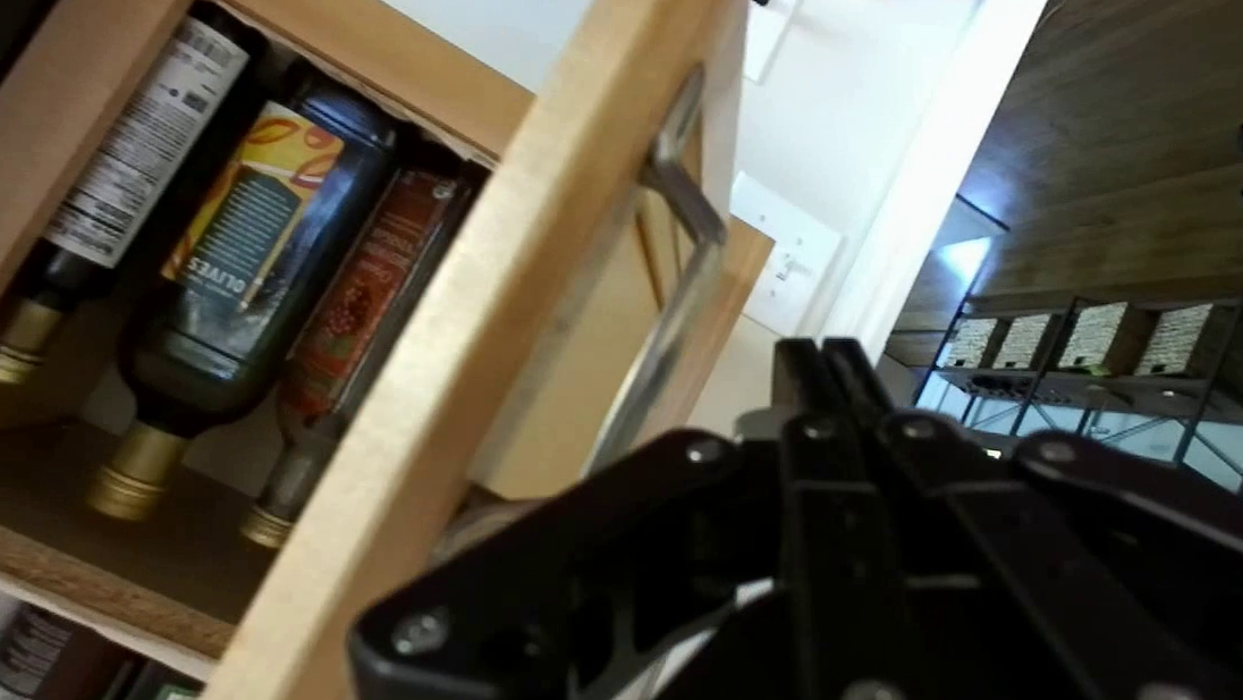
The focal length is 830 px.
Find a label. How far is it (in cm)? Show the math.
Pixel: (174, 101)
Opposite edges: (76, 254), (219, 33)
Size in pixels = √((219 − 76)² + (254 − 33)²) = 263 px
Real size ≈ 14.1 cm
Depth = focal length × real size / size in pixels = 830 × 14.1 / 263 = 44.5 cm
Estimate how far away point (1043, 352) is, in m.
3.994
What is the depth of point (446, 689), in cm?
8.2
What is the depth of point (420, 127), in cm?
49.6
